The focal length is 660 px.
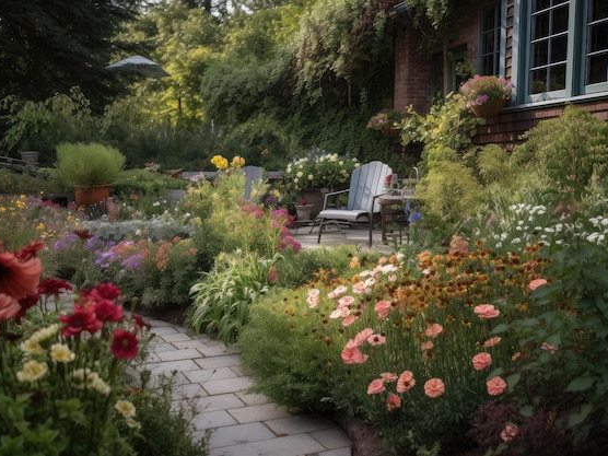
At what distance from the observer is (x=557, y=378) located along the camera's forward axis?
2.00 meters

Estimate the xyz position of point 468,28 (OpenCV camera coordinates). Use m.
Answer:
(2.22, -2.68, 8.87)

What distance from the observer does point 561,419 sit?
178cm

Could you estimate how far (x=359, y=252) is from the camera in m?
4.10

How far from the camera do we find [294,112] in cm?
1169

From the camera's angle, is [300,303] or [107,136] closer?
[300,303]

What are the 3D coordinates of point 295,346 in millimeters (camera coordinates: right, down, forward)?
(-35, 504, 2797)

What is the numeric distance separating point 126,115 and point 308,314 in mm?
10117

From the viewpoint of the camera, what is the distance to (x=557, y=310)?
2342mm

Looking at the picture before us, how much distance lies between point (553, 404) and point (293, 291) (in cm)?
191

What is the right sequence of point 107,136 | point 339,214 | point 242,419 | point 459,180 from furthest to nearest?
1. point 107,136
2. point 339,214
3. point 459,180
4. point 242,419

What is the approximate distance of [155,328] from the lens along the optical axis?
4376 mm

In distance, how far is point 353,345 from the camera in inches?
91.1

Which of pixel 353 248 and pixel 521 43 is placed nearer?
pixel 353 248

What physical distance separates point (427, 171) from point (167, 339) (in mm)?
4673

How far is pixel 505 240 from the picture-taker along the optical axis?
3460mm

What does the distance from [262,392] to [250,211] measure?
2.16m

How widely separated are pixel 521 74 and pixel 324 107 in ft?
14.5

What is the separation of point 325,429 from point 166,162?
888cm

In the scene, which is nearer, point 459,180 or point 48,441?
point 48,441

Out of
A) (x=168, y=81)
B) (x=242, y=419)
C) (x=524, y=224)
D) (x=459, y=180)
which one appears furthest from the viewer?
(x=168, y=81)

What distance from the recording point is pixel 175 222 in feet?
19.9

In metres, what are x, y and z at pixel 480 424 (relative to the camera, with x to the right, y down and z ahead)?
(0.53, 0.59, 1.99)
